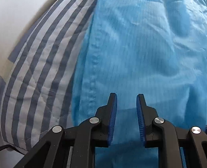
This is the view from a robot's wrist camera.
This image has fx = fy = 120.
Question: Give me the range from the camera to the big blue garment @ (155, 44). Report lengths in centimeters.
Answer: Depth: 18.1 centimeters.

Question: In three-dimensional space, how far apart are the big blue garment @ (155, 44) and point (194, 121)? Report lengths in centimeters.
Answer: Looks like 13.9 centimeters.

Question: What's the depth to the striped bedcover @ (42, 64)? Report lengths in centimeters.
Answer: The striped bedcover @ (42, 64) sits about 16.0 centimeters away.

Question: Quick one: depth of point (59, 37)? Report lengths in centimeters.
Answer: It's 17.3 centimeters away.

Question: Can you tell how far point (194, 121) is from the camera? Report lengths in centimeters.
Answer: Roughly 13.4 centimeters from the viewpoint.

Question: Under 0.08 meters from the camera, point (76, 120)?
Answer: no

